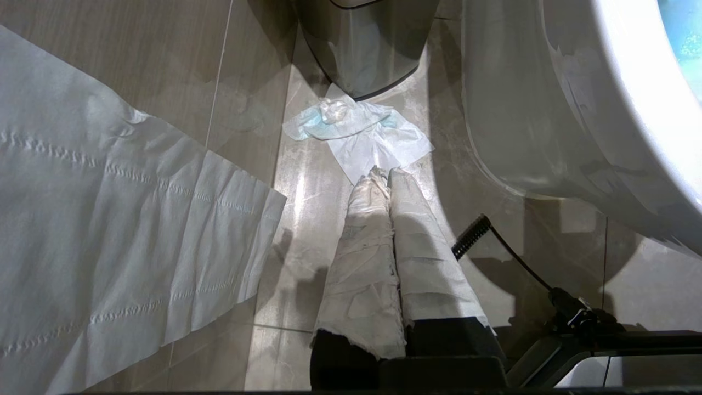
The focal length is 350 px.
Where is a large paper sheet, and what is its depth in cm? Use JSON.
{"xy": [109, 231], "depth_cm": 12.5}
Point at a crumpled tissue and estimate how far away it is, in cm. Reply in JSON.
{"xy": [356, 132], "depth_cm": 65.8}
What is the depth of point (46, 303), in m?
0.103
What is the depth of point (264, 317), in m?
0.646
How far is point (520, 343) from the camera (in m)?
0.631
